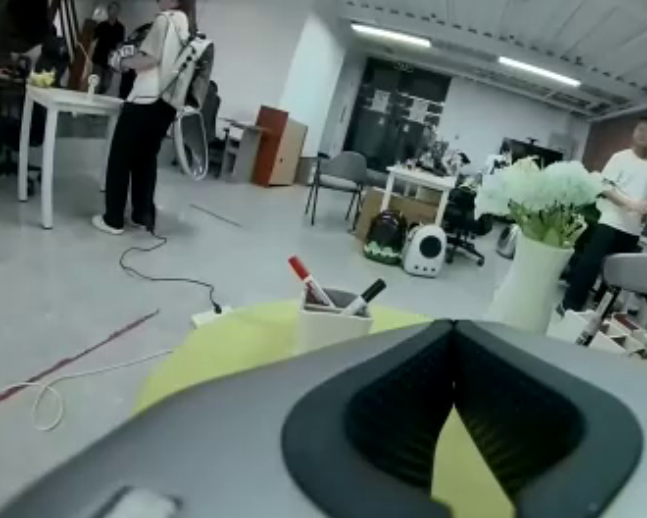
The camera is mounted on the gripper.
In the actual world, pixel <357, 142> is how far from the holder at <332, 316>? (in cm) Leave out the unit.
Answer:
450
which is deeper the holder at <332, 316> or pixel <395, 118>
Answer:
pixel <395, 118>
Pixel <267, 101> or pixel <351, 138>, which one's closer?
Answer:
pixel <267, 101>
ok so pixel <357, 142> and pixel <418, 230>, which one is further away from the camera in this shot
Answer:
pixel <357, 142>
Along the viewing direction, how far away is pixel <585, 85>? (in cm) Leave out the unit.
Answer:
258
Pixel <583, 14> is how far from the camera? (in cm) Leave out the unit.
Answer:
146
